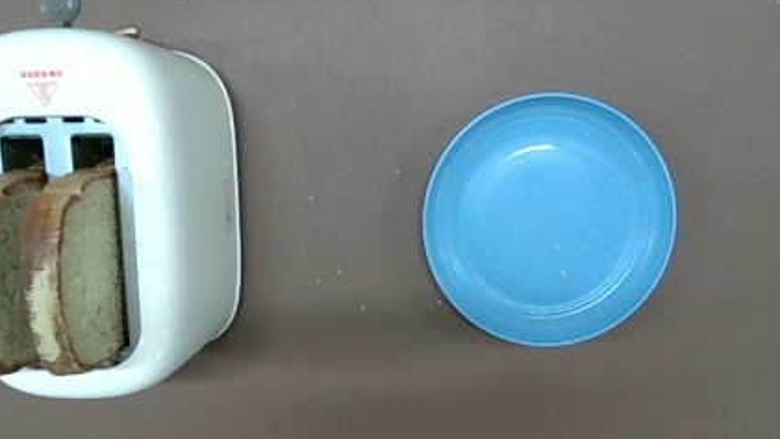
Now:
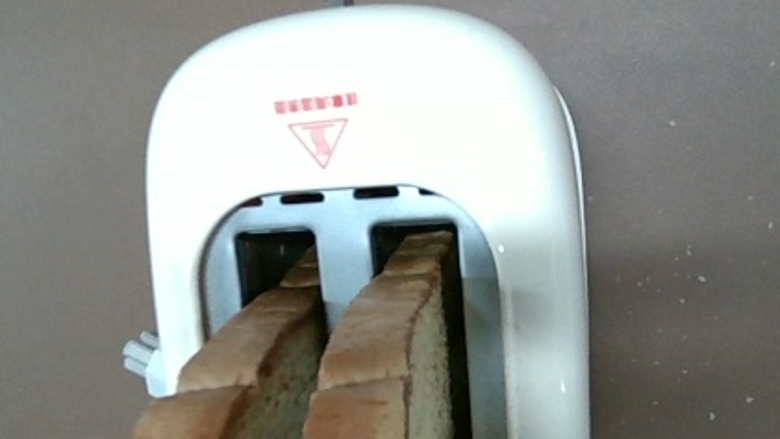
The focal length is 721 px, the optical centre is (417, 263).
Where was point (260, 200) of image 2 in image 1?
[13, 120]
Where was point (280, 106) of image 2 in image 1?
[23, 73]
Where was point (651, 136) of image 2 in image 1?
[281, 111]
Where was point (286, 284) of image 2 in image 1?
[29, 168]
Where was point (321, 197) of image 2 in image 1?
[45, 120]
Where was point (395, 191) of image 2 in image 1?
[82, 119]
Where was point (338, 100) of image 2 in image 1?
[52, 73]
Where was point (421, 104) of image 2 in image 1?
[93, 78]
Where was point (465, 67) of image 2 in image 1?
[115, 62]
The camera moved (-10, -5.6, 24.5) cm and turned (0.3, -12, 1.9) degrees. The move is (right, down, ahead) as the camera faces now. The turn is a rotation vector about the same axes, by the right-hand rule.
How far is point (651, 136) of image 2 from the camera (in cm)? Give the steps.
Match in image 1: (281, 111)
Lens distortion: small
Corrected for the turn = (281, 111) rotated by (-0.3, 12, -1.9) degrees = (429, 120)
Shift in x = 429 - 651 = -222 px
Pixels from centre = 429 - 417 = 12 px
Depth = (focal length × move right - pixels from centre × move ahead) / shift = (721 × (-10) - 12 × 24.5) / (-222) = (-7210 - 294) / (-222) = -7504 / (-222) = 33.8 cm
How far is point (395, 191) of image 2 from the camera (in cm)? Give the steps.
Match in image 1: (82, 119)
Lens distortion: small
Corrected for the turn = (82, 119) rotated by (-0.3, 12, -1.9) degrees = (248, 141)
Shift in x = 248 - 395 = -147 px
Pixels from centre = 248 - 417 = -169 px
Depth = (focal length × move right - pixels from centre × move ahead) / shift = (721 × (-10) - (-169) × 24.5) / (-147) = (-7210 - (-4140.5)) / (-147) = -3069.5 / (-147) = 20.9 cm
